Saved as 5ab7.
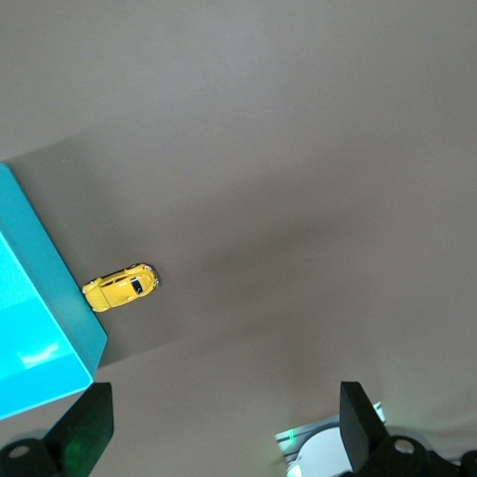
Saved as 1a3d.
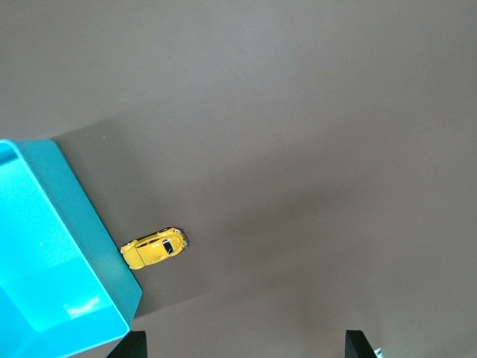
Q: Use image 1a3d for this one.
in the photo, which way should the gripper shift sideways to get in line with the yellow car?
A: Left.
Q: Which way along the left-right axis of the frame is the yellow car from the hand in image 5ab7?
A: Left.
